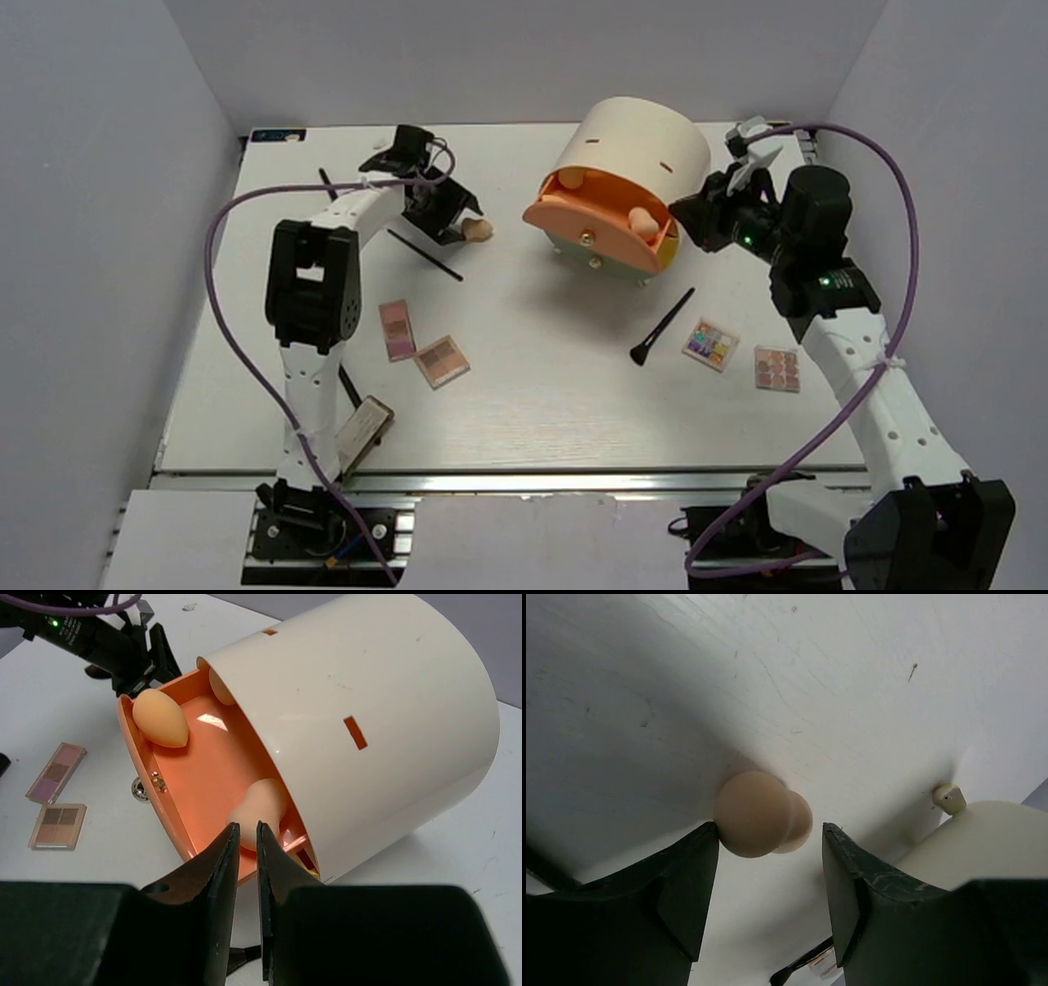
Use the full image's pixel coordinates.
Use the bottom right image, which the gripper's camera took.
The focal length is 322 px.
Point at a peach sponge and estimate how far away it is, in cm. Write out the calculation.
Position in the image: (759, 813)
Opposite edges: (756, 770), (768, 853)
Size in pixels = sqrt((768 - 756)**2 + (853 - 770)**2) = 84 px
Real size ~ 3.8 cm
Distance from the camera = focal length * real size / size in pixels = 322 * 3.8 / 84 = 14.6 cm
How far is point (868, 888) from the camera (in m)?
0.073
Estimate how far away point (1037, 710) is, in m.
0.321
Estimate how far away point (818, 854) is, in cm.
25.5
